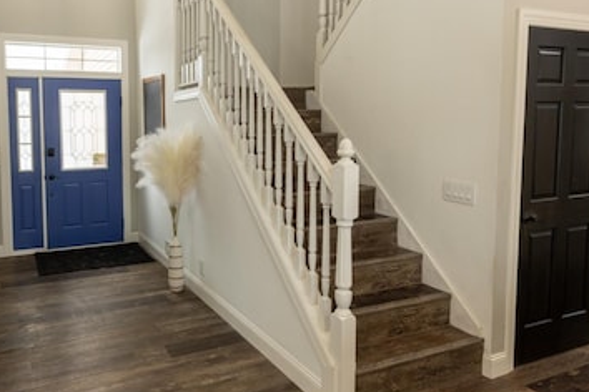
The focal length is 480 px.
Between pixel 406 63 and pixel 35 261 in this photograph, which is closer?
pixel 406 63

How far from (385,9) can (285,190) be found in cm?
147

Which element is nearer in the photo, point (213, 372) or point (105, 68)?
point (213, 372)

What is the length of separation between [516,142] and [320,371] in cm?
171

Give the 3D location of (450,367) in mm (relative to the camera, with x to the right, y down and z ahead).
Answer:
(860, 982, 3099)

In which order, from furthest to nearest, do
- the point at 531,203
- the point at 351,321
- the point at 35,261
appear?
the point at 35,261 > the point at 531,203 > the point at 351,321

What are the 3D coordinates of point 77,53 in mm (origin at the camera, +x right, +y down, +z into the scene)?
(-2527, -1659, 5149)

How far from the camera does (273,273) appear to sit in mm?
3064

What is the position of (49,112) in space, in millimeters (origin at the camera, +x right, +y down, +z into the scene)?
(-2787, -951, 5012)

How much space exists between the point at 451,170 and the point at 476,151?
212mm

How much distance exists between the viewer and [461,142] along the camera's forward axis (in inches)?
122

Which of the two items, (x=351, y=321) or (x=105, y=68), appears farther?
(x=105, y=68)

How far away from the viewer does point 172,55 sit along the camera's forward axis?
14.5ft

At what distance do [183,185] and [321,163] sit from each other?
1.77 metres

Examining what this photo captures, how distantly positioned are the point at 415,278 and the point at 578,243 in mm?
1044

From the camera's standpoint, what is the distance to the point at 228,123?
3.53m

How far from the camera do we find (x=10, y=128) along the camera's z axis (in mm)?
4835

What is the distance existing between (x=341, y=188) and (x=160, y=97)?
2.97 metres

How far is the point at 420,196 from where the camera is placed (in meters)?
3.42

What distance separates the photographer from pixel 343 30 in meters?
3.83

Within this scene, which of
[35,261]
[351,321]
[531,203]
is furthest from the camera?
[35,261]

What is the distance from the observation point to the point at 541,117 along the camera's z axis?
3143mm

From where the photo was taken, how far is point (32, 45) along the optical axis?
487cm
